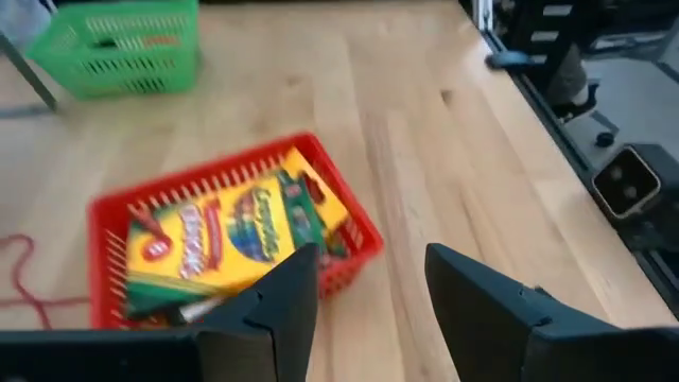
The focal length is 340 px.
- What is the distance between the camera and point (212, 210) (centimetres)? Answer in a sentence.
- It's about 21.8cm away.
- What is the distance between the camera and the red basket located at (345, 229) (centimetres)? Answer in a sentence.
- It's about 22.7cm away.
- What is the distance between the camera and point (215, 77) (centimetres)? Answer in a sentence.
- It's about 39.9cm away.
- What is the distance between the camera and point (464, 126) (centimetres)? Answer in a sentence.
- It's about 34.4cm away.
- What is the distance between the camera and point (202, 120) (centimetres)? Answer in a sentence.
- It's about 35.1cm away.
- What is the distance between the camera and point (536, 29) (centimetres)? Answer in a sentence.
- It's about 58.2cm away.
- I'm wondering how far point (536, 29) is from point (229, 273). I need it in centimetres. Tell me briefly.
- ~64.5cm
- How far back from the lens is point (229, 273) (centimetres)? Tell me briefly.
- About 19.1cm.
